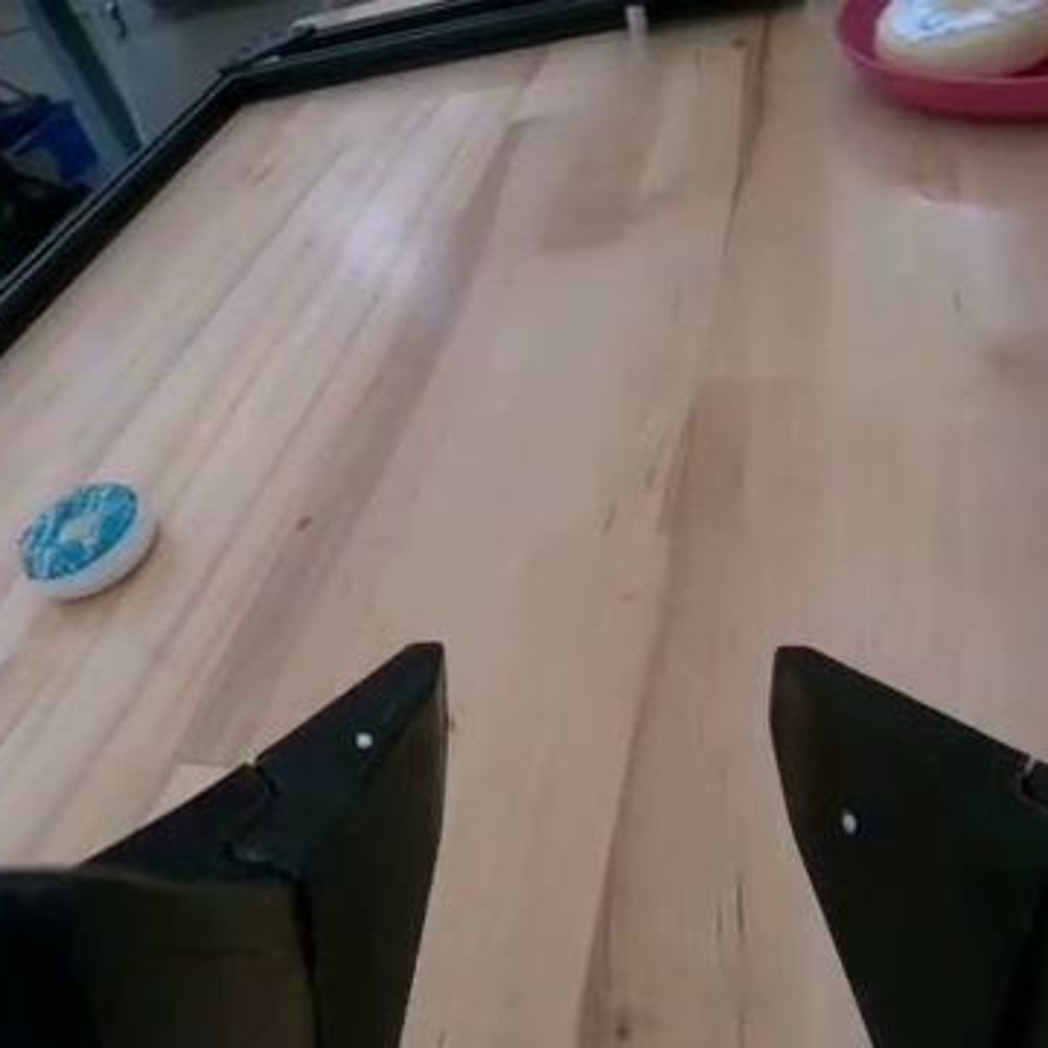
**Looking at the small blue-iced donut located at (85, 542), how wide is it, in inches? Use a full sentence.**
The small blue-iced donut located at (85, 542) has a width of 1.8 in.

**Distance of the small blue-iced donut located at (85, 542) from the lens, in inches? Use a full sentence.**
The camera sees the small blue-iced donut located at (85, 542) at a depth of 13.1 in.

